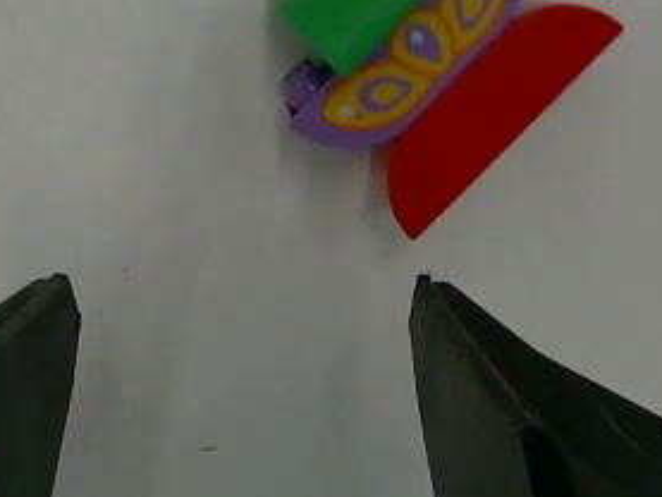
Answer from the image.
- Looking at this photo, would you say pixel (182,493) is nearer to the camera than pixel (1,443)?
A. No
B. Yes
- A
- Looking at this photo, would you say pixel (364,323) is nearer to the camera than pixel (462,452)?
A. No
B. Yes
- A
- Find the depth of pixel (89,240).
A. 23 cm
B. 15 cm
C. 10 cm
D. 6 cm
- A
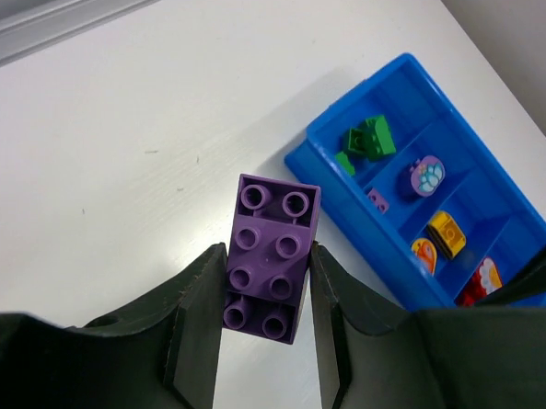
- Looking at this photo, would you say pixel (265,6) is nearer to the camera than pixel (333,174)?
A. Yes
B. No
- B
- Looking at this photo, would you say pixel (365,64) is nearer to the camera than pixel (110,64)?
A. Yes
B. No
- B
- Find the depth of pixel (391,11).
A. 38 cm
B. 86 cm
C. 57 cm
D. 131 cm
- C
